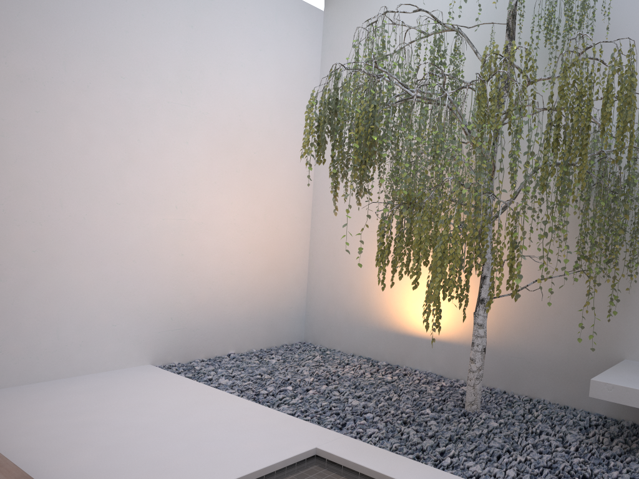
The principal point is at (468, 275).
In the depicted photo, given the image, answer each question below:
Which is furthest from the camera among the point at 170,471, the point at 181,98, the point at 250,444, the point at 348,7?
the point at 348,7

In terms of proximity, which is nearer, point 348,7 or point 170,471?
point 170,471

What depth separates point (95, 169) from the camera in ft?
11.8

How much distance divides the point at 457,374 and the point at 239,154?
265cm

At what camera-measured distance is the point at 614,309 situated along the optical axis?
11.7 feet

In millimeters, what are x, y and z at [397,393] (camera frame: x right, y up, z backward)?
(-490, -868, -3829)

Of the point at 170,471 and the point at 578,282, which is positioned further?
the point at 578,282

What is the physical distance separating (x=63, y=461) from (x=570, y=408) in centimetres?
290

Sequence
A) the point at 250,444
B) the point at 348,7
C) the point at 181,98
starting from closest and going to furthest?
the point at 250,444
the point at 181,98
the point at 348,7

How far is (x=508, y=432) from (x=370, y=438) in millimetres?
832

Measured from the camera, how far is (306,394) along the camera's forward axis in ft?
12.1

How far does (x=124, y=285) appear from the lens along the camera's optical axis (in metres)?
3.83

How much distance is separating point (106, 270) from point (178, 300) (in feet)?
1.90

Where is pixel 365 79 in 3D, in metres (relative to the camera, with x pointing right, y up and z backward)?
(-0.55, 1.01, -2.71)

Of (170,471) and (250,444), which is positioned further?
(250,444)

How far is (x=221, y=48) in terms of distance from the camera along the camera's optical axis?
13.9 feet

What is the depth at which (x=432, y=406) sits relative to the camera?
141 inches

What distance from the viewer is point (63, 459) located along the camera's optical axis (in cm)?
242

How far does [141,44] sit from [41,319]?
6.59 feet

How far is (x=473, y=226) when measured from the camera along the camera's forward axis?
94.8 inches

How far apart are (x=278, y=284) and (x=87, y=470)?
2736mm

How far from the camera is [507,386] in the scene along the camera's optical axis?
4038mm

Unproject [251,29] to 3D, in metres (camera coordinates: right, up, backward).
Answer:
(-1.87, 2.08, -4.44)
